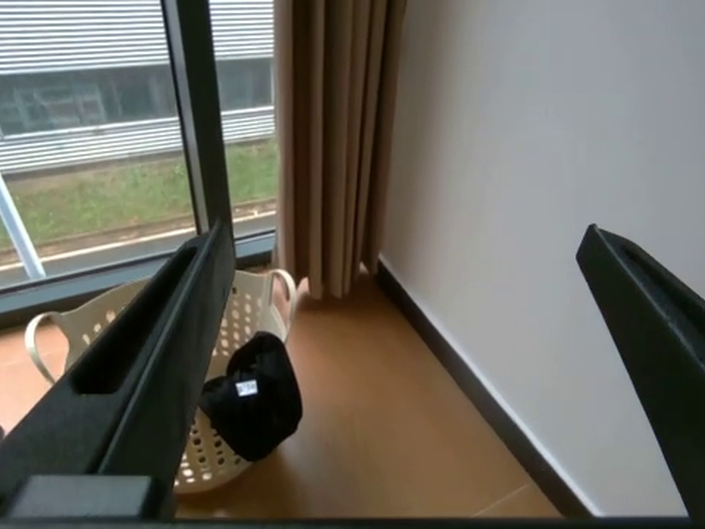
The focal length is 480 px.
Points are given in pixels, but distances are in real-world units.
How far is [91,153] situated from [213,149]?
36.3 cm

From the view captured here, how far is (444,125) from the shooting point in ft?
3.596

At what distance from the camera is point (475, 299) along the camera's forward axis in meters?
1.140

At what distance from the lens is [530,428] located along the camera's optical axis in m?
1.081

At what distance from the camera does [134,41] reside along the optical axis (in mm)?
1316

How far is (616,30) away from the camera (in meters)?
0.697

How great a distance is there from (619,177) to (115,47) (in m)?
1.294

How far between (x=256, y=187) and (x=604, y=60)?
1.169 m

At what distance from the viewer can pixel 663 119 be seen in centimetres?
66.6

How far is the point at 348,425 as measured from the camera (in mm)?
1158

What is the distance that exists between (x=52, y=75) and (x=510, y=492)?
5.063 ft

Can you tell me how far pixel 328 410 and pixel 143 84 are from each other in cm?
106.5

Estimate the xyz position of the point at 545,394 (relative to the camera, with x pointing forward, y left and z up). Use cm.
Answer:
(101.8, -42.3, -28.5)

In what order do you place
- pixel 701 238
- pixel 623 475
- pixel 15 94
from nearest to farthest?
pixel 701 238 < pixel 623 475 < pixel 15 94

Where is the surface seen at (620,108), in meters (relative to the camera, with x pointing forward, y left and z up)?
(0.719, -0.419, 0.245)

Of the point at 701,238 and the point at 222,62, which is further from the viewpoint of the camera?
the point at 222,62

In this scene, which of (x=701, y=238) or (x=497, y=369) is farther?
(x=497, y=369)

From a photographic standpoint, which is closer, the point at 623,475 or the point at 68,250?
the point at 623,475

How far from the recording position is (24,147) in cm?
134.1

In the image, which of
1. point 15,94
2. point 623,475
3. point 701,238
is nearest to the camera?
point 701,238

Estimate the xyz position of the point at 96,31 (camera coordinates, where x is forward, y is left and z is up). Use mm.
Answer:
(1262, 675, 614)

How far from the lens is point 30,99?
1.285m

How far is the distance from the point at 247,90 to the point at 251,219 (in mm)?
461
